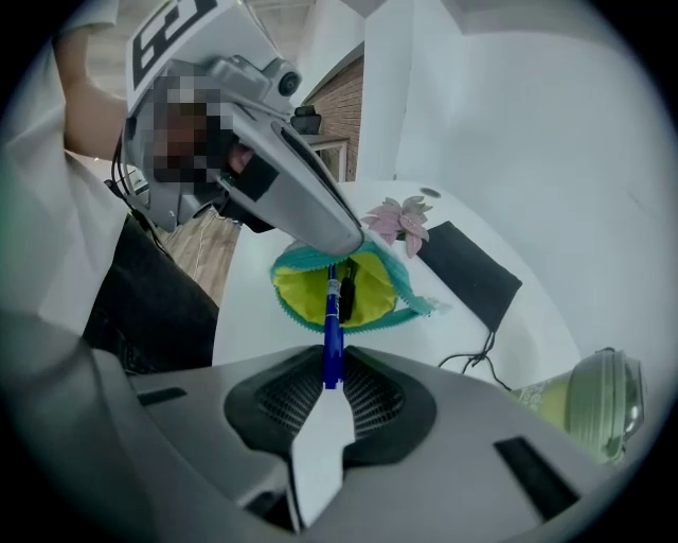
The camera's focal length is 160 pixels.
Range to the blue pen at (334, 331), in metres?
~0.116 metres
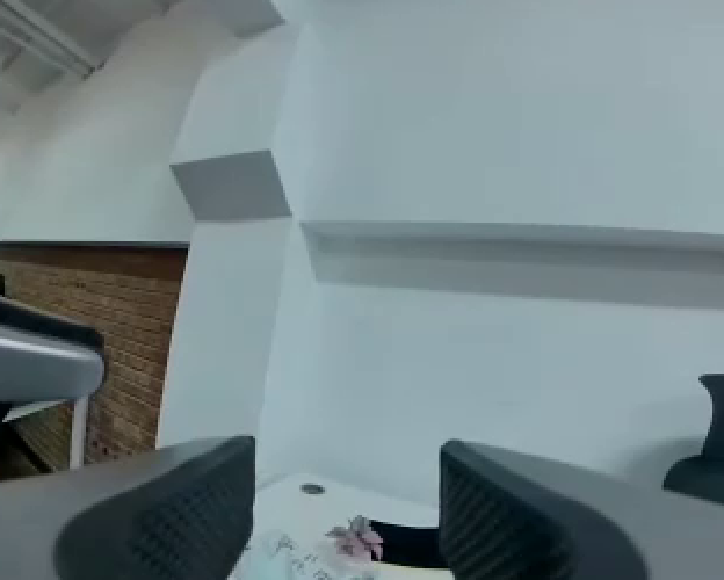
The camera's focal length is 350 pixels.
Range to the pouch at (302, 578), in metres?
~0.427 metres
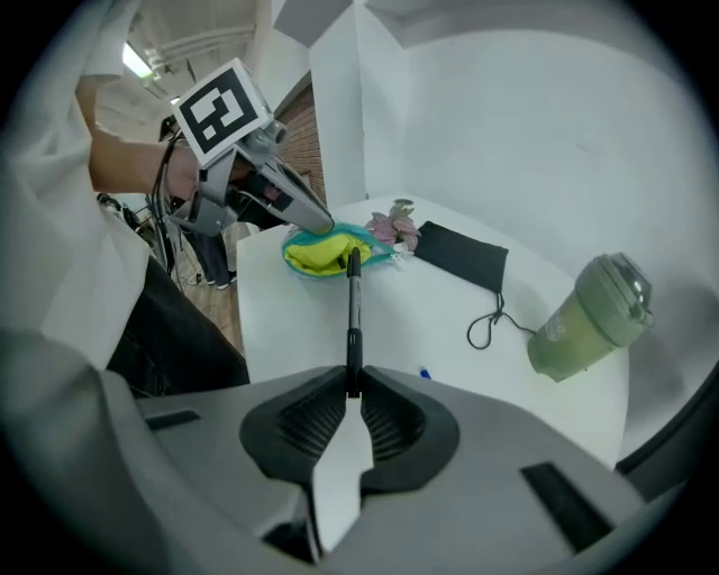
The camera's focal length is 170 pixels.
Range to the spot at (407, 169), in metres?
~0.587 metres
